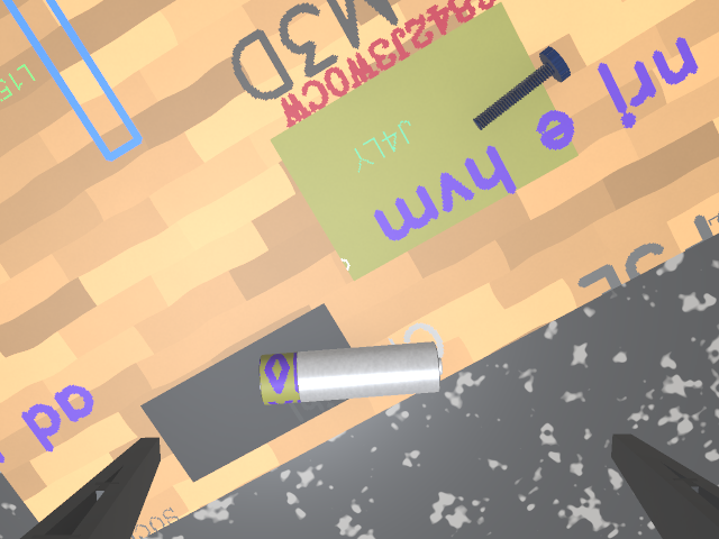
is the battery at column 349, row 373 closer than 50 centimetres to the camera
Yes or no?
yes

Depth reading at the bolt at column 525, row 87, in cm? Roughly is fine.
That's 20 centimetres.

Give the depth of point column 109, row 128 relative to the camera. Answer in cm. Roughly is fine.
Point column 109, row 128 sits about 21 centimetres away.

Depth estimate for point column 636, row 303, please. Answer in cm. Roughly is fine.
Approximately 22 centimetres.

